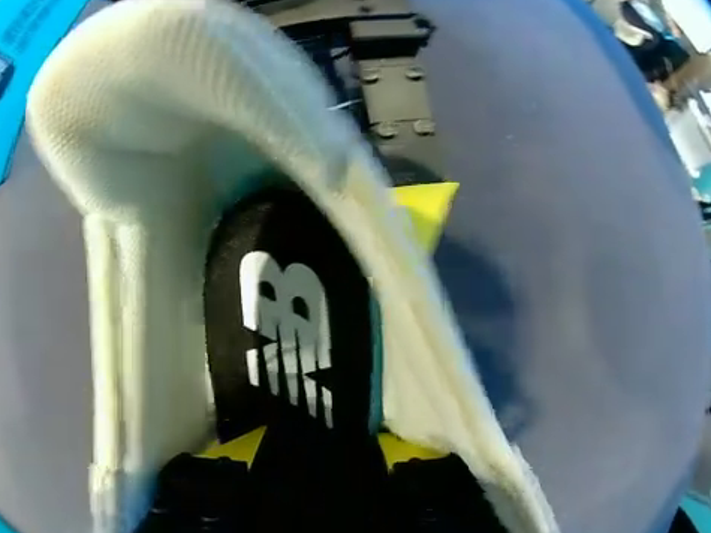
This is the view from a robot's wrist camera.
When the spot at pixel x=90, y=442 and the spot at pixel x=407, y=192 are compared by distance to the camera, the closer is the spot at pixel x=407, y=192.
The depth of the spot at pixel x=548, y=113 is 15.7 cm.
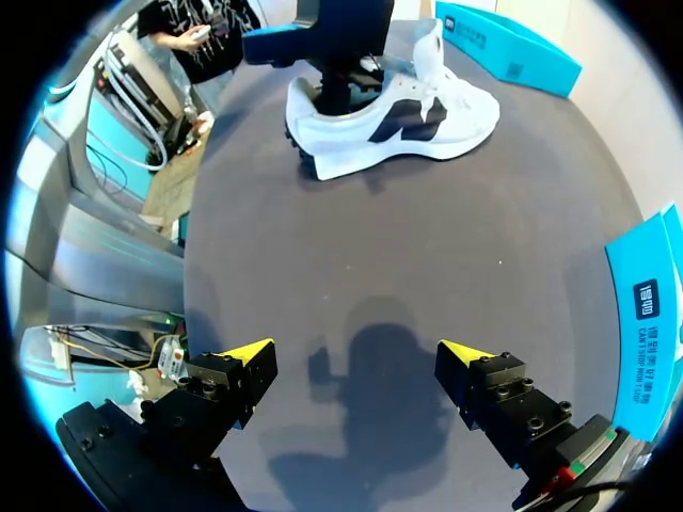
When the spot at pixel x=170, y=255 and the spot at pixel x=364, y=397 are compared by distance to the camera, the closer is the spot at pixel x=364, y=397.
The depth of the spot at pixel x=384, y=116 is 19.8 cm.
